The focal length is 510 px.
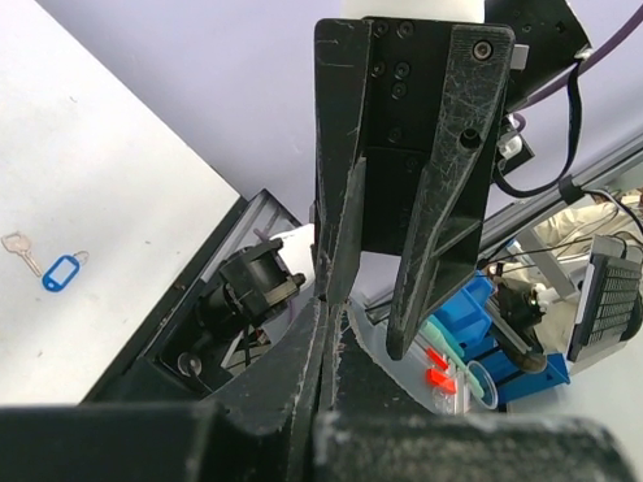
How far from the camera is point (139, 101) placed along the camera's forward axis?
0.781 metres

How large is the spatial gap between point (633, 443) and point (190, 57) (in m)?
2.415

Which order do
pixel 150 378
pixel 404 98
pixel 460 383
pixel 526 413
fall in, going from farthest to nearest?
pixel 526 413
pixel 460 383
pixel 150 378
pixel 404 98

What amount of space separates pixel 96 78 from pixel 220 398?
76.9 centimetres

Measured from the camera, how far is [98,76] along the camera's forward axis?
742mm

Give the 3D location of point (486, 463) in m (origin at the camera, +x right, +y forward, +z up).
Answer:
(0.010, 0.031, -0.014)

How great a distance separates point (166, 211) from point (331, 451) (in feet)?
2.279

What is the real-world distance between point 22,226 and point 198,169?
296 mm

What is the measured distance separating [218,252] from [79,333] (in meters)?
0.242

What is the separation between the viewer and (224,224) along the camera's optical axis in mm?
765

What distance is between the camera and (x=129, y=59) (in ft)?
2.656

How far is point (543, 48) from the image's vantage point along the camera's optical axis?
24.3cm

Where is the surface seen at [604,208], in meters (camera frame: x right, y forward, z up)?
(0.921, 1.612, 0.106)

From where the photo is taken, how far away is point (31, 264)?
522mm

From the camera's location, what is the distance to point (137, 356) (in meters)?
0.550

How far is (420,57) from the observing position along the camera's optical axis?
189 mm

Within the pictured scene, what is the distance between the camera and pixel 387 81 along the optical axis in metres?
0.196

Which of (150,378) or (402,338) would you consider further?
(150,378)

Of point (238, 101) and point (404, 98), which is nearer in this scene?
point (404, 98)

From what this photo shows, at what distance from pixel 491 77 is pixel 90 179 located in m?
0.570

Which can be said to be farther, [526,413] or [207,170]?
[526,413]

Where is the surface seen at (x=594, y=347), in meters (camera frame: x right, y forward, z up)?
(0.377, 0.681, -0.147)

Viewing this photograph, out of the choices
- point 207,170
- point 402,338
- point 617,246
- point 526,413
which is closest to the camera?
point 402,338
